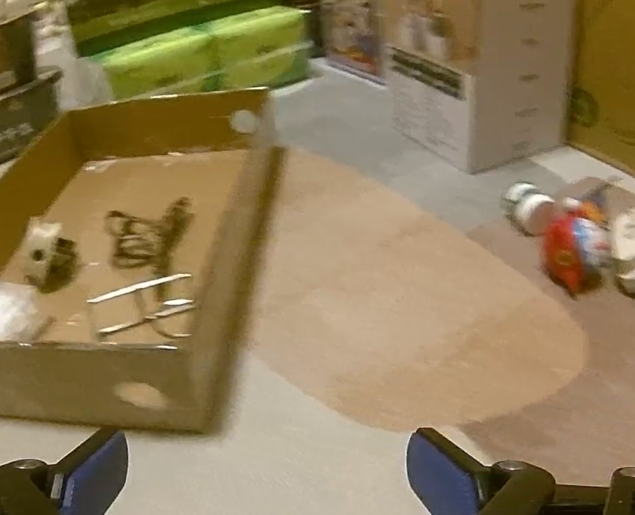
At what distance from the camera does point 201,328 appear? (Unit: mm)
269

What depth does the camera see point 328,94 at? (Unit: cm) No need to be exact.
65

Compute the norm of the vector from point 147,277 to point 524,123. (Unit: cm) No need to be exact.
35

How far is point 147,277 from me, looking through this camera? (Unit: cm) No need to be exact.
39

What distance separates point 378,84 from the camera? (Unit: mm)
671

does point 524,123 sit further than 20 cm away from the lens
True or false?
True

